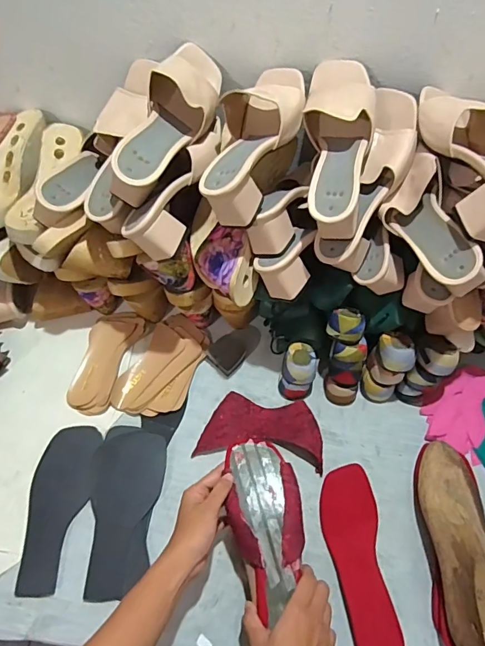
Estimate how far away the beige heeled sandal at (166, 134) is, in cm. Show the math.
Edges: (203, 50), (131, 206)
True size ≈ 21.4 cm
Size in pixels = sqrt((203 - 131)^2 + (206 - 50)^2) = 172 px
Focal length ≈ 440 px
Depth = focal length * true size / size in pixels = 440 * 21.4 / 172 = 54.7 cm
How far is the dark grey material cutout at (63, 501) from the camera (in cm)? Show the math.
Edges: (75, 426), (36, 598)
True size ≈ 24.5 cm
Size in pixels = sqrt((75 - 36)^2 + (598 - 426)^2) = 176 px
Depth = focal length * true size / size in pixels = 440 * 24.5 / 176 = 61.2 cm
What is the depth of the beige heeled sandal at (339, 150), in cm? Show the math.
Edges: (339, 60), (339, 239)
True size ≈ 22.5 cm
Size in pixels = 239 - 60 = 179 px
Depth = focal length * true size / size in pixels = 440 * 22.5 / 179 = 55.3 cm
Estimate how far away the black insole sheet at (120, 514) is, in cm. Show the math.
Edges: (133, 426), (114, 600)
True size ≈ 24.4 cm
Size in pixels = sqrt((133 - 114)^2 + (600 - 426)^2) = 175 px
Depth = focal length * true size / size in pixels = 440 * 24.4 / 175 = 61.3 cm
